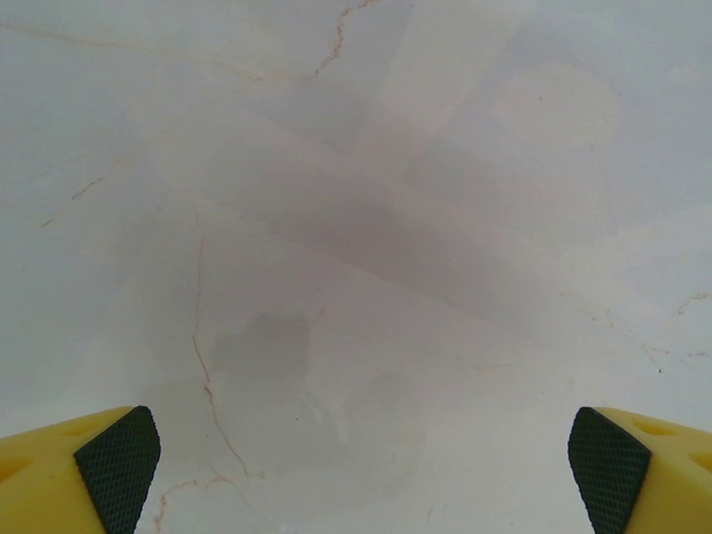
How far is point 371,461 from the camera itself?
0.486 feet

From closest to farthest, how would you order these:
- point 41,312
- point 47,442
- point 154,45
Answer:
point 47,442 < point 41,312 < point 154,45

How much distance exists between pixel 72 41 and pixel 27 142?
40 mm

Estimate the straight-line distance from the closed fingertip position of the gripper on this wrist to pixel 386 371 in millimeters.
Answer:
62

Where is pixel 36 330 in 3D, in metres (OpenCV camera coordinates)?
(-0.100, 0.020, 0.135)

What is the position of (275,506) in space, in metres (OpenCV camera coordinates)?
(-0.026, 0.078, 0.140)

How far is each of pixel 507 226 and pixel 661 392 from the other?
9.2 centimetres

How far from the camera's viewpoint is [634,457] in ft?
0.240

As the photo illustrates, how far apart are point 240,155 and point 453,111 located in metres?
0.087

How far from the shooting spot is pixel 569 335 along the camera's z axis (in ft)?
0.563

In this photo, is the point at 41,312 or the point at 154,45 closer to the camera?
the point at 41,312

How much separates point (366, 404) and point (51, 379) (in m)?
0.100

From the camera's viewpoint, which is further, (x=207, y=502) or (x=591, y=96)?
(x=591, y=96)

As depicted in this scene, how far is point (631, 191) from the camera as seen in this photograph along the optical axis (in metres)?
0.191

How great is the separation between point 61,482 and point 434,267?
128 millimetres

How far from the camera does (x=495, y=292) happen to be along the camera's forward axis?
0.168 m

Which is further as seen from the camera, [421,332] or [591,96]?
[591,96]

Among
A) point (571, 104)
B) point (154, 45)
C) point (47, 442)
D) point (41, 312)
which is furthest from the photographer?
point (571, 104)

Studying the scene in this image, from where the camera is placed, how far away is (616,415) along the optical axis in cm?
8.5

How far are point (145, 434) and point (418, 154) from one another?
0.133 m

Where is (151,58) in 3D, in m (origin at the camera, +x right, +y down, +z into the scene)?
(-0.074, -0.075, 0.157)

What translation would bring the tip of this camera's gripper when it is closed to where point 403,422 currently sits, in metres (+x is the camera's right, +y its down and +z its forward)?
(0.015, 0.020, 0.059)

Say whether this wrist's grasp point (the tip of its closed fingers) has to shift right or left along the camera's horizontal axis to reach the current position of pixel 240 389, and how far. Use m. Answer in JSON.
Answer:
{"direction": "left", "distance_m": 0.040}

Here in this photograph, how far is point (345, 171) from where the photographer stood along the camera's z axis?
0.164m

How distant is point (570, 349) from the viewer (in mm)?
170

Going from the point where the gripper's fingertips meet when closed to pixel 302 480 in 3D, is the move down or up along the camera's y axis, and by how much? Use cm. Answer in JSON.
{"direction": "down", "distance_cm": 3.5}

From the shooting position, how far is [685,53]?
8.36 inches
